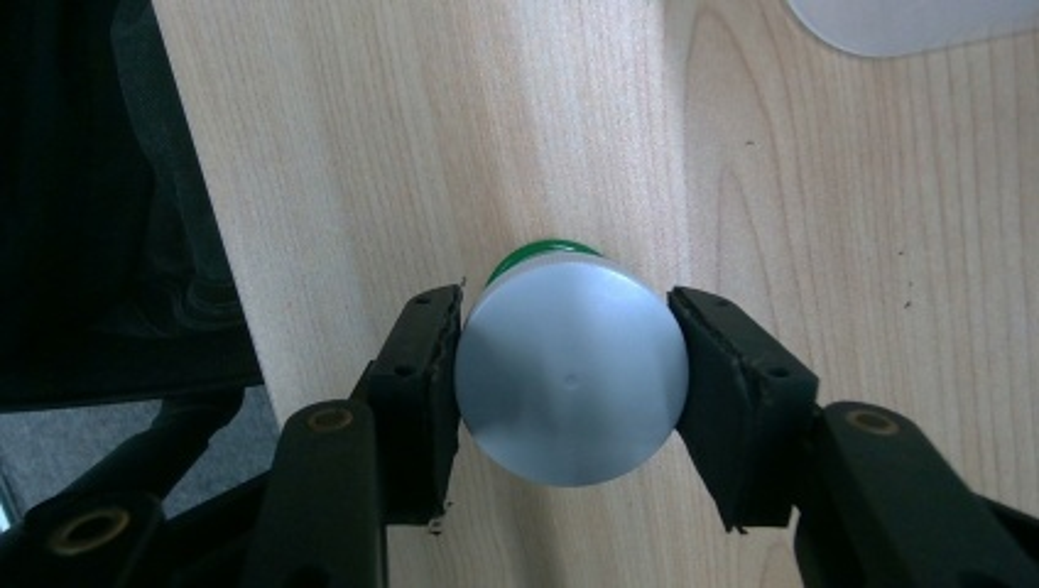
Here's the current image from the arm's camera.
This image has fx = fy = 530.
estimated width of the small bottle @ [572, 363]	3.7 cm
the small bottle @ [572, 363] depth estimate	8.3 cm
